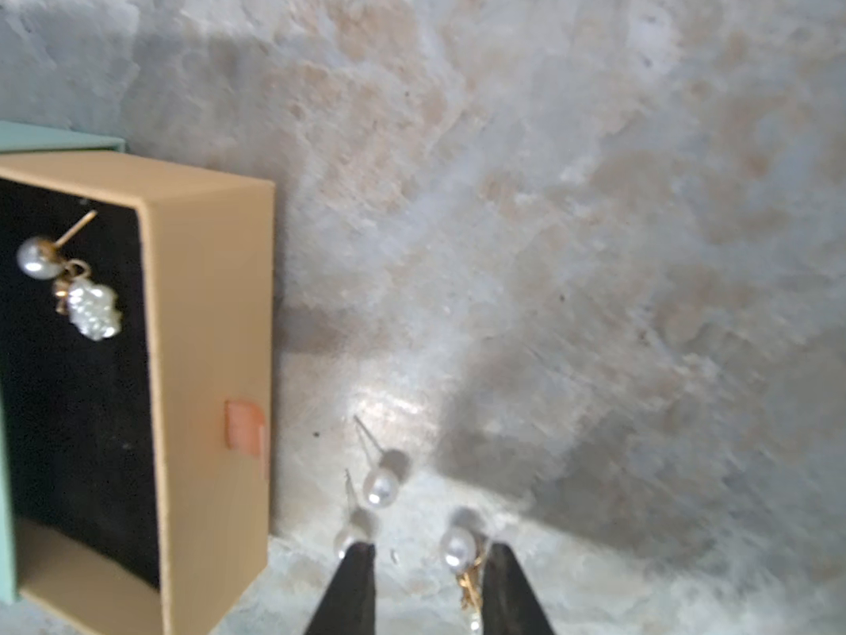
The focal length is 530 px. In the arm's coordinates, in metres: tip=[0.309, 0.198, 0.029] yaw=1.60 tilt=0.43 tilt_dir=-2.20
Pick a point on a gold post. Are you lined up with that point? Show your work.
Gold post: at (457, 549)
Spot straight below the gripper: (468, 512)
Offset right in the picture: about -0.002 m
Offset up in the picture: about -0.008 m
Picture right, in the arm's axes = (cos(yaw), sin(yaw)) = (cos(1.60), sin(1.60)) = (-0.029, 1.000)
Picture up, in the arm's axes = (-sin(yaw), cos(yaw)) = (-1.000, -0.029)
Move = offset right * picture right + offset up * picture up = -0.002 * (-0.029, 1.000) + (-0.008) * (-1.000, -0.029) = (0.008, -0.002) m
Target = tip + move = (0.309, 0.198) + (0.008, -0.002) = (0.317, 0.196) m
Length of the move = sqrt(0.008^2 + (-0.002)^2) = 0.008 m
Lined up (within 0.02 m)? 0.008 < 0.02, so yes
